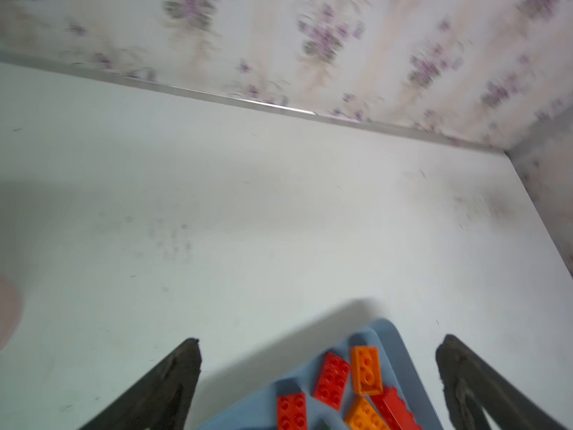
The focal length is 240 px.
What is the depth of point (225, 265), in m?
0.324
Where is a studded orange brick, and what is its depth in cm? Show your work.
Location: (367, 380)
Edge pixels: (351, 371), (380, 369)
Size in pixels = √((380 − 351)² + (371 − 369)²) = 29 px
Physical size ≈ 3.9 cm
Depth = focal length × physical size ÷ size in pixels = 240 × 3.9 ÷ 29 = 32.3 cm
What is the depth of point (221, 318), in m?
0.296
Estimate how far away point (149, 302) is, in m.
0.280
